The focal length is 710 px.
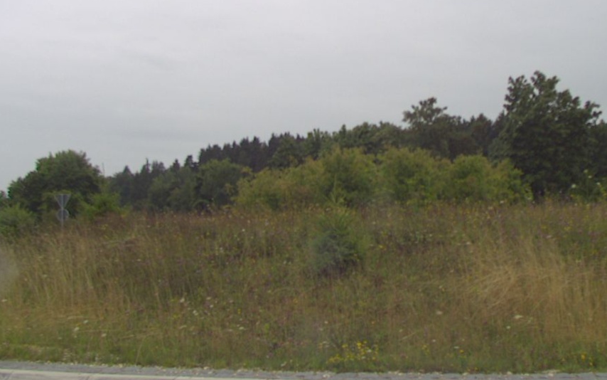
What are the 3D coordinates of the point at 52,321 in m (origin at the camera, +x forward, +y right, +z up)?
(9.23, -3.26, -1.65)

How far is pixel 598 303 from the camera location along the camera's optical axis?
784cm

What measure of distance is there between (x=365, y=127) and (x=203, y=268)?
58.3m

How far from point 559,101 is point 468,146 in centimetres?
1181

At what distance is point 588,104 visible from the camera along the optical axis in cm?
4581

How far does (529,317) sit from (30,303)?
6677mm

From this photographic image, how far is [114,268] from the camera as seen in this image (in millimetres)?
10889

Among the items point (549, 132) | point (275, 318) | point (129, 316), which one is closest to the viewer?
point (275, 318)

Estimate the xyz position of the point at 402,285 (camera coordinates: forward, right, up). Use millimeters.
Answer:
(9001, 1270, -1184)

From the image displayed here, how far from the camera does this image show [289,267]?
10368mm

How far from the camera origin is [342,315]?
8625mm

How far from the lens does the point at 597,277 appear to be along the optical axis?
27.9 ft

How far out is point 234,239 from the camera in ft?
42.6

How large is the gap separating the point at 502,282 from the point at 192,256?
5117 mm

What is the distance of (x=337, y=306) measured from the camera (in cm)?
888

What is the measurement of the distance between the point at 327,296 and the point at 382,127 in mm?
59844

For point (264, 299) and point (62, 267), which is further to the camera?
point (62, 267)

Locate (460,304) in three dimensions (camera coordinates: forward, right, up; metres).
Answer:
(8.65, 1.94, -1.36)

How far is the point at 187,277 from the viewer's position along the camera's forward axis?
1048 cm

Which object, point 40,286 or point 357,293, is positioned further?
point 40,286

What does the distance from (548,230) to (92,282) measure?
713 centimetres

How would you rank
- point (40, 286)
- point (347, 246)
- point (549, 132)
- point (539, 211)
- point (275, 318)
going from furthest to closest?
point (549, 132) → point (539, 211) → point (40, 286) → point (347, 246) → point (275, 318)

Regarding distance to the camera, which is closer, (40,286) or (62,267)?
(40,286)
